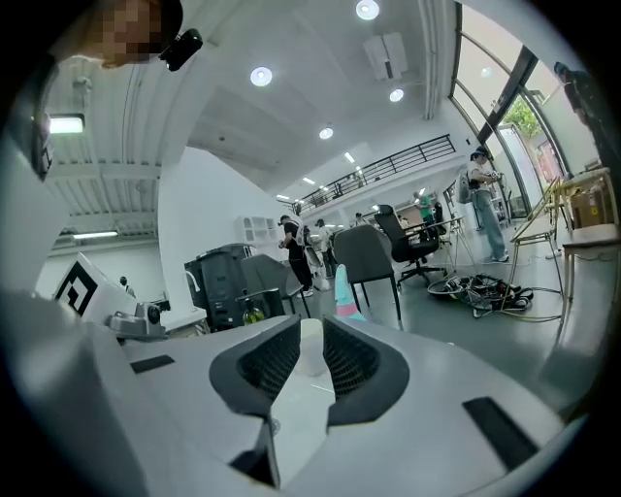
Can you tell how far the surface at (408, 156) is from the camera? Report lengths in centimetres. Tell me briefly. About 446 centimeters.
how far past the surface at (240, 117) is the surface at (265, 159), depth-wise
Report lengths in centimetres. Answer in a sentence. It's 222 centimeters farther away.
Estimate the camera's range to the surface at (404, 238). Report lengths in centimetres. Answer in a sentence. It's roughly 157 centimeters from the lens.
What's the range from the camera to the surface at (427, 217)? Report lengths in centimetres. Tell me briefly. Depth: 325 centimeters.
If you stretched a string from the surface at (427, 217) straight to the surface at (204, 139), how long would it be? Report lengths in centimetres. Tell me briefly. ~769 centimeters
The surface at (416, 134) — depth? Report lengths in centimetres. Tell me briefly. Estimated at 400 centimeters.
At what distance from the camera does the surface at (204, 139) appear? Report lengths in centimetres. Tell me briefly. Roughly 394 centimeters.
